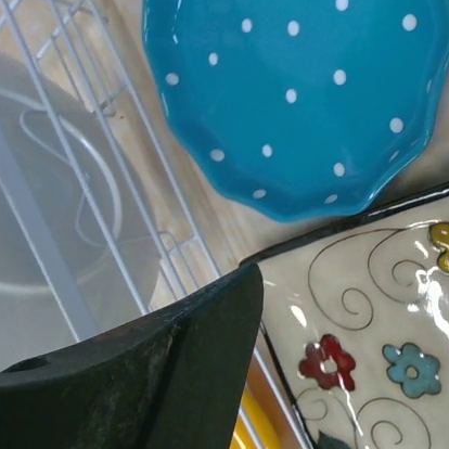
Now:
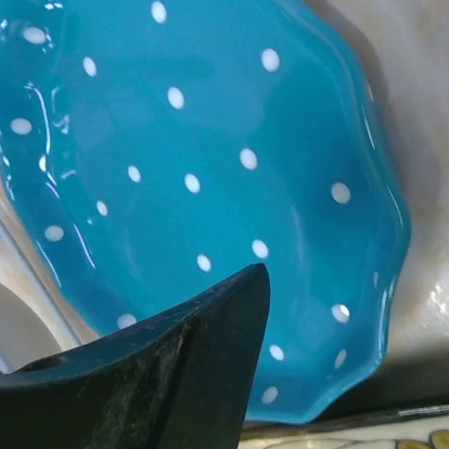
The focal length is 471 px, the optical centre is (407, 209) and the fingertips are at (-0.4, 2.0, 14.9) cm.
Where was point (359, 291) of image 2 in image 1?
[414, 104]
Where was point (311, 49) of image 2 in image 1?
out of view
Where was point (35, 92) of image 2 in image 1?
out of view
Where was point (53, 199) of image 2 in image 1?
[176, 50]
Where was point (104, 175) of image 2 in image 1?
[222, 28]
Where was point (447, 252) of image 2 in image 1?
out of view
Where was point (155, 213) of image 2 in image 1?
[258, 57]
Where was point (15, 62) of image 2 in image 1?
out of view
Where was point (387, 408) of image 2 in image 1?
[426, 191]
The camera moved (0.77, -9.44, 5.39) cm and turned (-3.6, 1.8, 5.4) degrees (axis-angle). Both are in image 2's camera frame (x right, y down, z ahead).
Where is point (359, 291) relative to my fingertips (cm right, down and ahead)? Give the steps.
Match in image 1: (414, 104)
Lens distortion: small
Without the rotation = (414, 104) rotated by (3.6, -1.8, -5.4) degrees = (388, 73)
Shift in y = 73 - 291 = -218 px
Pixels from centre = 73 - 209 = -136 px
Depth = (focal length · move down - pixels from centre · move ahead) / shift = (471 · (-9.44) - (-136) · 5.39) / (-218) = (-4446.24 - (-733.04)) / (-218) = -3713.2 / (-218) = 17.0 cm
Right of the camera = (x - centre x) · depth / focal length = (359 - 407) · 17.0 / 471 = -1.7 cm
Down from the camera = (y - centre y) · depth / focal length = (291 - 209) · 17.0 / 471 = 3.0 cm
Offset = (right, down, depth) - fingertips = (-1.7, 3.0, 17.0) - (-0.4, 2.0, 14.9) = (-1.3, 1.0, 2.1) cm
If I closed now, would that point be between the fingertips? no
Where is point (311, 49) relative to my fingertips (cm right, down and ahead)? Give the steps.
Match in image 1: out of view, so can't triangulate
Estimated depth ≈ 14.0 cm
Right of the camera = (x - centre x) · depth / focal length = (311 - 407) · 14.0 / 471 = -2.9 cm
Down from the camera = (y - centre y) · depth / focal length = (49 - 209) · 14.0 / 471 = -4.8 cm
Offset = (right, down, depth) - fingertips = (-2.9, -4.8, 14.0) - (-0.4, 2.0, 14.9) = (-2.5, -6.8, -0.9) cm
If I closed now, would that point be between the fingertips? no
